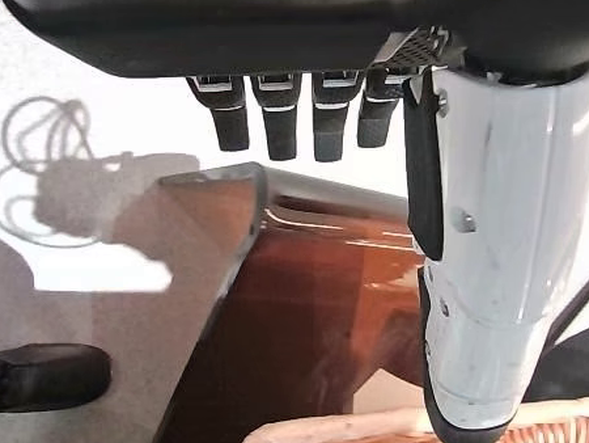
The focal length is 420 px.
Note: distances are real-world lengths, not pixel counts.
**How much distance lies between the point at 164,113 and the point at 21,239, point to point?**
About 0.209 m.

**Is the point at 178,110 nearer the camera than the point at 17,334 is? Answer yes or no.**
No

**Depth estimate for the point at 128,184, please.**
I'd say 0.501 m.

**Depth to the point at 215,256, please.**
That's 0.545 m.

